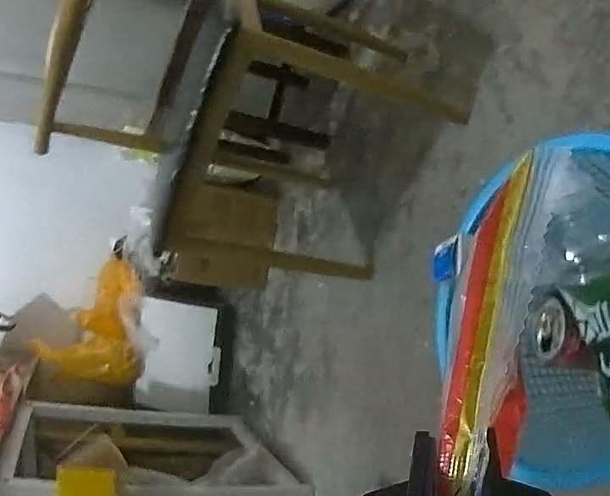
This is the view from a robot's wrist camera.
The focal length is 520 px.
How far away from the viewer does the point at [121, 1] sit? Approximately 1.421 metres.
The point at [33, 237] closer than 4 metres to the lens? Yes
